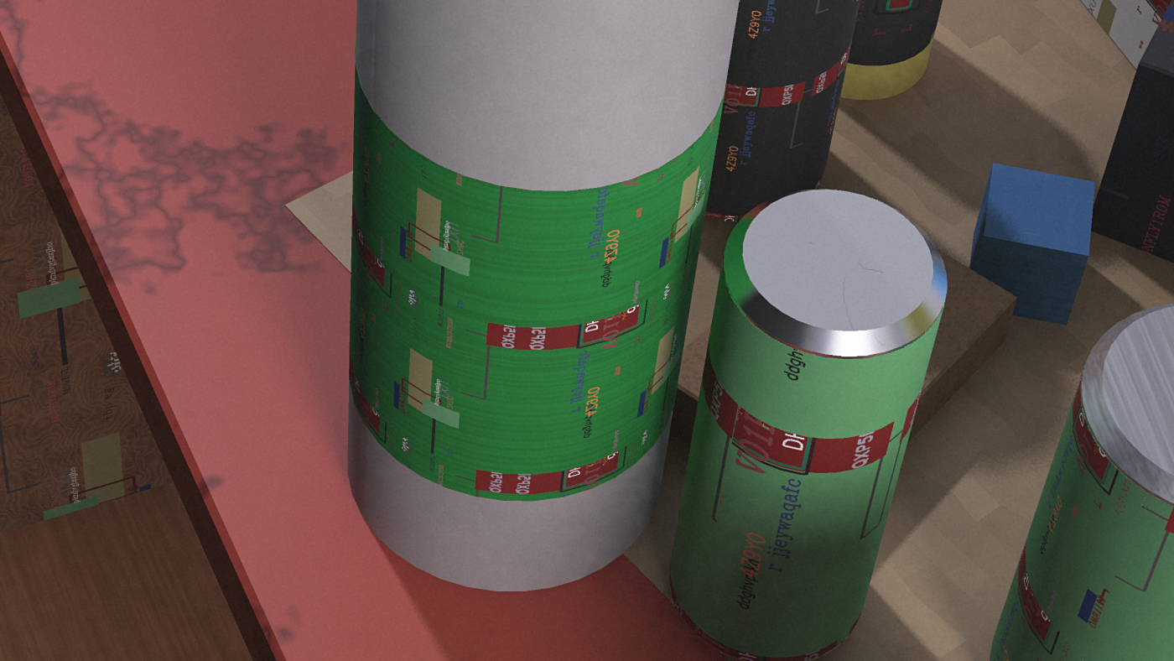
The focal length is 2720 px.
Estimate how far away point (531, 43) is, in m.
0.581
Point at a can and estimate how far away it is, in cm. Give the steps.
Location: (802, 421)
Endpoints: (697, 408), (905, 446)
Size in the image = sqrt((905 - 697)^2 + (446 - 408)^2) = 211 px
Real size ≈ 5.2 cm
Distance from the camera = focal length * real size / size in the image = 2720 * 5.2 / 211 = 67.0 cm
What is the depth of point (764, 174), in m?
0.806
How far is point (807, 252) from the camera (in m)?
0.637
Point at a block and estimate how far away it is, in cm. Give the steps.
Location: (1034, 239)
Endpoints: (1018, 315), (1044, 172)
Size in the image = sqrt((1044 - 1018)^2 + (315 - 172)^2) = 145 px
Real size ≈ 4.3 cm
Distance from the camera = focal length * real size / size in the image = 2720 * 4.3 / 145 = 80.7 cm
